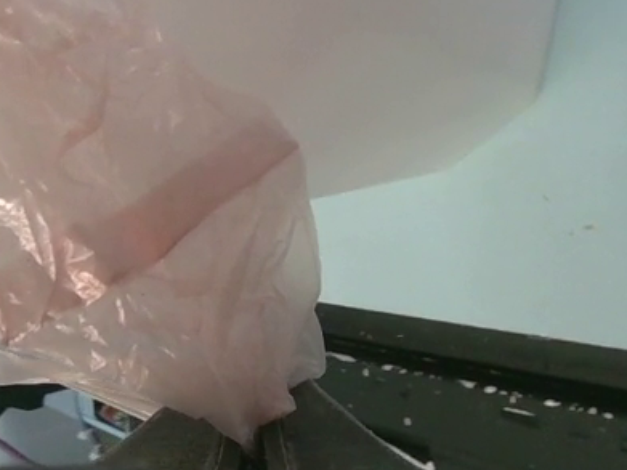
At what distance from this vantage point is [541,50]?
328mm

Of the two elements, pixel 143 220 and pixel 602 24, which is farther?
pixel 602 24

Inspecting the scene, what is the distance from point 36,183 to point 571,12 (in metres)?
0.293

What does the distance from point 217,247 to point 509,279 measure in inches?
11.45

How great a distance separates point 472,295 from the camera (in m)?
0.376

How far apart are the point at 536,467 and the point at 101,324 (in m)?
0.317

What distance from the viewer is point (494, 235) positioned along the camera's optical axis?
36.4cm

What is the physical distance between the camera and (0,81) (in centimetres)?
9.5

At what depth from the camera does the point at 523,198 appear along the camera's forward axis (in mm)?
351

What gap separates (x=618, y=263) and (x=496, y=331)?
7.3cm

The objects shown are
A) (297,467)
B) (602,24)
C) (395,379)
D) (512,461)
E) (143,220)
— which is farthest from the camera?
(395,379)

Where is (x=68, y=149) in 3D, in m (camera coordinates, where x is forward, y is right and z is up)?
(0.095, -0.035, 0.012)

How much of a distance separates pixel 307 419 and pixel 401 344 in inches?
12.92

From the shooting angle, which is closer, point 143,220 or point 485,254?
point 143,220

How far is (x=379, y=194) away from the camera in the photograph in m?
0.410

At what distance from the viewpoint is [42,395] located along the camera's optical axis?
600 millimetres

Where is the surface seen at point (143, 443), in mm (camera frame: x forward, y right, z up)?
(81, -20, -25)

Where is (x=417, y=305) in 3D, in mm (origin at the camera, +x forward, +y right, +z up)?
(400, 59, -41)

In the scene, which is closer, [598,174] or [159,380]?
[159,380]

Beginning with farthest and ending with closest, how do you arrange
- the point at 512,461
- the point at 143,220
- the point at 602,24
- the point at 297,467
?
the point at 512,461 → the point at 602,24 → the point at 143,220 → the point at 297,467

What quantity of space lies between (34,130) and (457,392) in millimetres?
329

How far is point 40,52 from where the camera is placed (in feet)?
0.312

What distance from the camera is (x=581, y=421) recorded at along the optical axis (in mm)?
339
